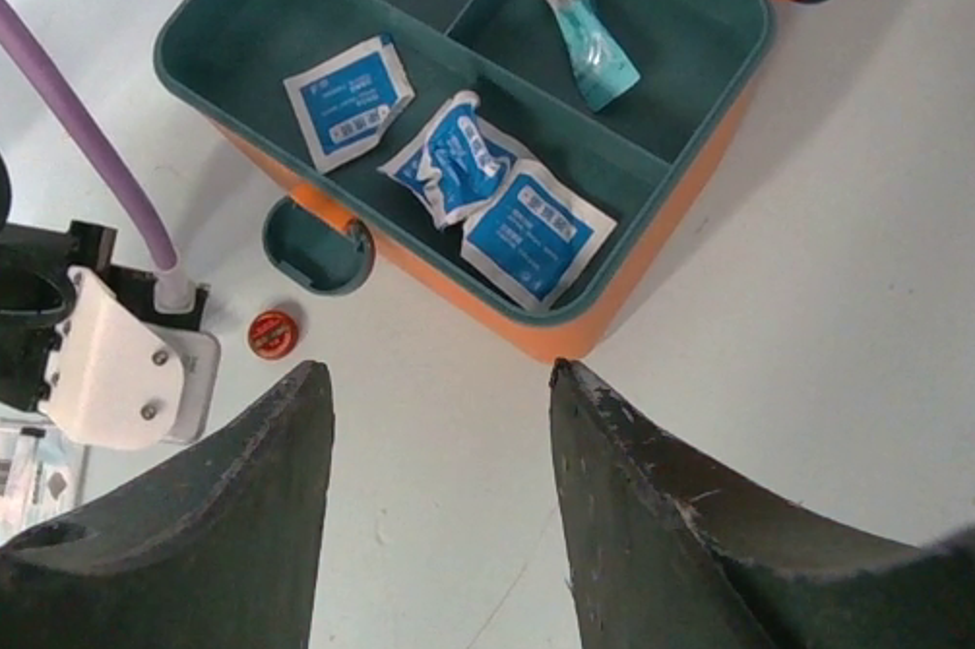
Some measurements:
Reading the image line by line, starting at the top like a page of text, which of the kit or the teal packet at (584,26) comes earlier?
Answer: the teal packet
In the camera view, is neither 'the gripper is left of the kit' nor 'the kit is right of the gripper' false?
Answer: yes
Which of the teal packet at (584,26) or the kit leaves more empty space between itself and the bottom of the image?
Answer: the teal packet
